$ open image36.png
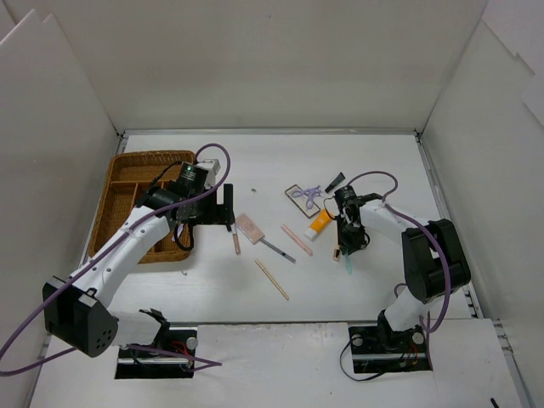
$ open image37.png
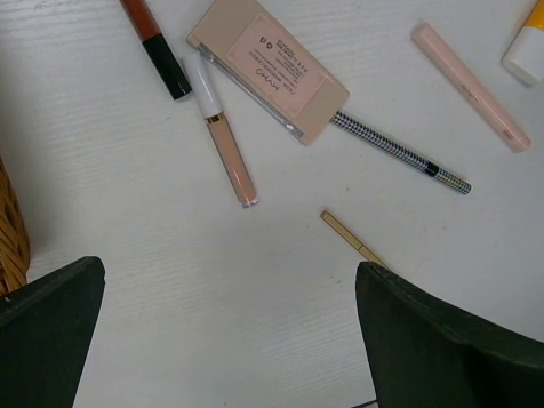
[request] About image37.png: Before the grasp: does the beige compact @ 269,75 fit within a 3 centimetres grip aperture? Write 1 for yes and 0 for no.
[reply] 0
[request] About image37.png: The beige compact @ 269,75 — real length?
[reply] 10.3 centimetres.
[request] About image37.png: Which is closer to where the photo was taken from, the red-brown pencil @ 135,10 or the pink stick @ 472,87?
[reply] The red-brown pencil.
